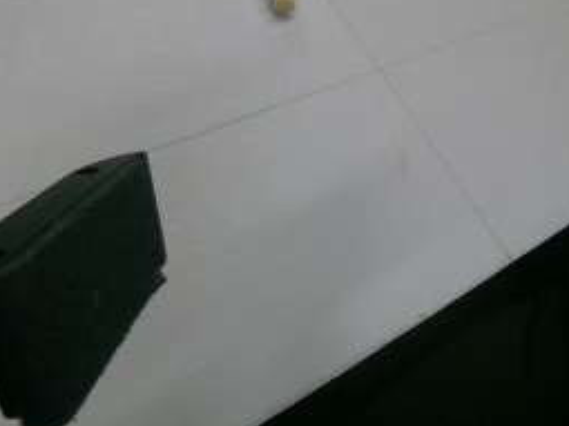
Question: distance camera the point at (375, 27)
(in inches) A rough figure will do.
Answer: Its depth is about 9 inches.

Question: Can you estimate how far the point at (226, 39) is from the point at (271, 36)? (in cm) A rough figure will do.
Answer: Approximately 2 centimetres.

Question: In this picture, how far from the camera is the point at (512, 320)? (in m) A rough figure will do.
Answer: It's roughly 0.25 metres from the lens.

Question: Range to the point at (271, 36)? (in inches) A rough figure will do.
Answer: Close to 9 inches.

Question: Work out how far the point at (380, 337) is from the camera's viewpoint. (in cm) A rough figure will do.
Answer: 17 centimetres.

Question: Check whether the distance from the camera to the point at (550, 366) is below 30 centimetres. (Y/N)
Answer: Y

